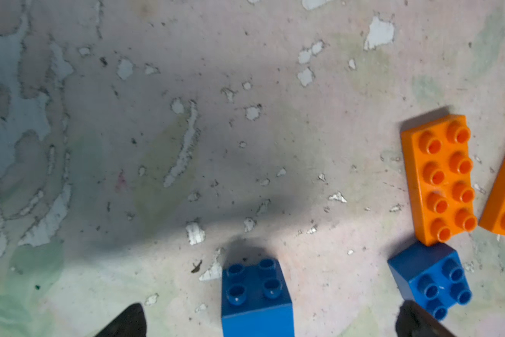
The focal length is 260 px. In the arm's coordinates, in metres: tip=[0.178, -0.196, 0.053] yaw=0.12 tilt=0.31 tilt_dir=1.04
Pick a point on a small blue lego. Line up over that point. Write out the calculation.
Small blue lego: at (429, 276)
Spot straight below the gripper: (251, 245)
Offset right in the image ~ 0.095 m
Offset up in the image ~ -0.016 m
Image right, in the arm's axes = (cos(yaw), sin(yaw)) = (cos(0.12), sin(0.12)) = (0.993, 0.120)
Image up, in the arm's axes = (-sin(yaw), cos(yaw)) = (-0.120, 0.993)
Move = offset right * image right + offset up * image up = 0.095 * (0.993, 0.120) + (-0.016) * (-0.120, 0.993) = (0.096, -0.004) m
Goal = tip + move = (0.178, -0.196) + (0.096, -0.004) = (0.274, -0.200) m
Distance to move = sqrt(0.096**2 + (-0.004)**2) = 0.096 m
Lined up before the move (within 0.02 m)? 0.096 >= 0.02, so no
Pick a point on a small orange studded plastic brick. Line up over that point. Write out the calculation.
Small orange studded plastic brick: at (439, 164)
Spot straight below the gripper: (251, 245)
Offset right in the image ~ 0.099 m
Offset up in the image ~ 0.039 m
Image right, in the arm's axes = (cos(yaw), sin(yaw)) = (cos(0.12), sin(0.12)) = (0.993, 0.120)
Image up, in the arm's axes = (-sin(yaw), cos(yaw)) = (-0.120, 0.993)
Move = offset right * image right + offset up * image up = 0.099 * (0.993, 0.120) + 0.039 * (-0.120, 0.993) = (0.094, 0.051) m
Goal = tip + move = (0.178, -0.196) + (0.094, 0.051) = (0.272, -0.145) m
Distance to move = sqrt(0.094**2 + 0.051**2) = 0.107 m
Lined up before the move (within 0.02 m)? 0.107 >= 0.02, so no
